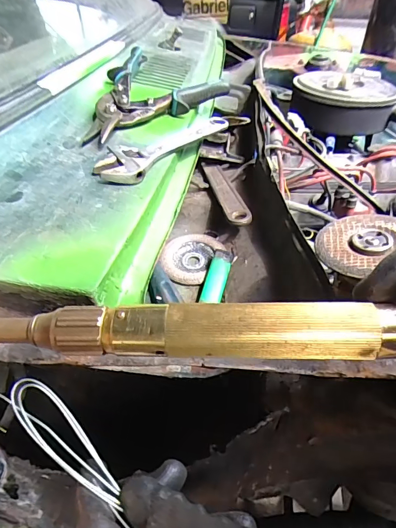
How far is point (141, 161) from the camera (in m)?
0.385
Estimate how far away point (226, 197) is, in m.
0.522
